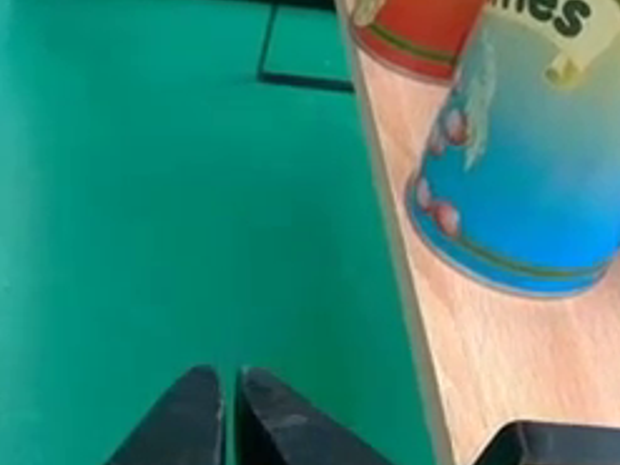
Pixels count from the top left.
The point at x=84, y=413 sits 35.2 centimeters from the camera.
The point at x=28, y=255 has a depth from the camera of 41.2 centimeters.
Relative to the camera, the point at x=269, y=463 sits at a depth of 8.2 centimeters.
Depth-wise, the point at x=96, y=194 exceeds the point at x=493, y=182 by 21.8 centimeters.
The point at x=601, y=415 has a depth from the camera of 22.8 centimeters.
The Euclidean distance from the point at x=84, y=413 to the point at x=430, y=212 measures 18.5 centimeters.
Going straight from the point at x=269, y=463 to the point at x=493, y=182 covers 16.9 centimeters.
